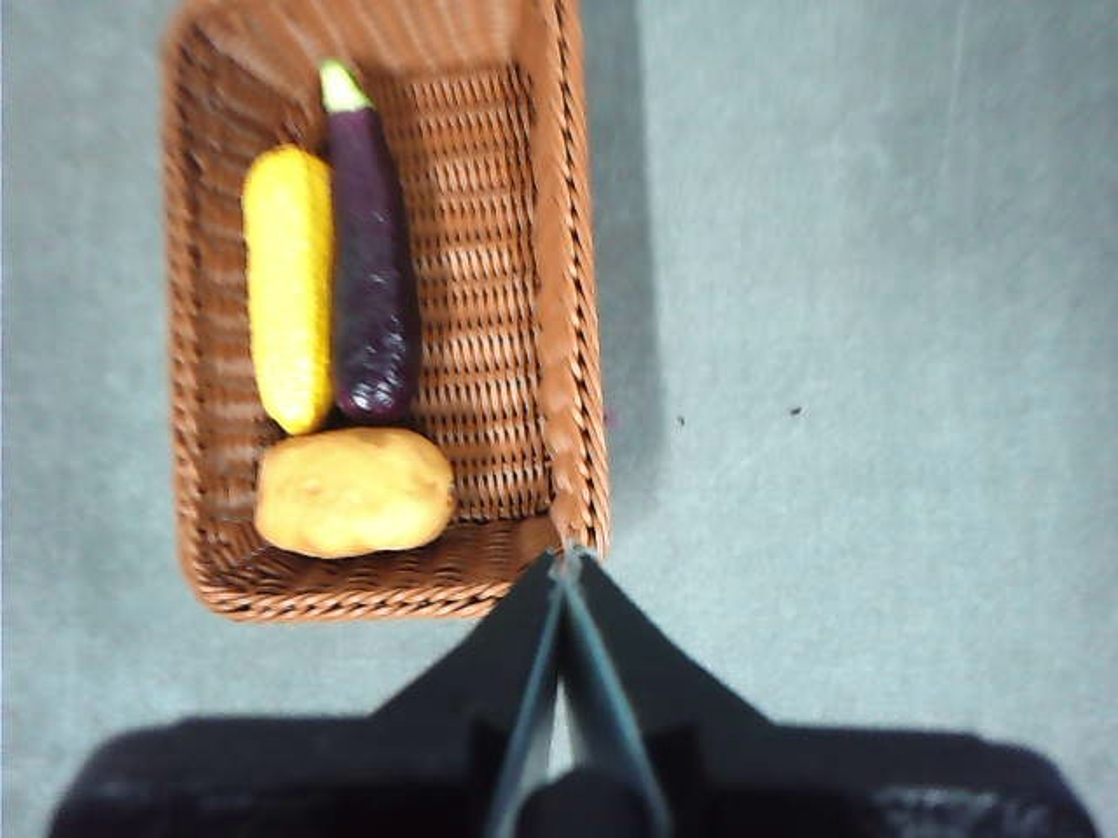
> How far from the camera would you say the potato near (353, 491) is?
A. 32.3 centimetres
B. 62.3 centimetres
A
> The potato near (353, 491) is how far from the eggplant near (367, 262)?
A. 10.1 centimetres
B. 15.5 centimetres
A
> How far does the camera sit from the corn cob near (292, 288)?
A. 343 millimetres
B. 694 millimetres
A
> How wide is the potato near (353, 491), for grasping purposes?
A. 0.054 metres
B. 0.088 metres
A
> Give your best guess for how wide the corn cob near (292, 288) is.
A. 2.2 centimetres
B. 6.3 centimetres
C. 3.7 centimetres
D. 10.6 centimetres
C
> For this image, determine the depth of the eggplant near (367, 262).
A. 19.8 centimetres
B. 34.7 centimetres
B
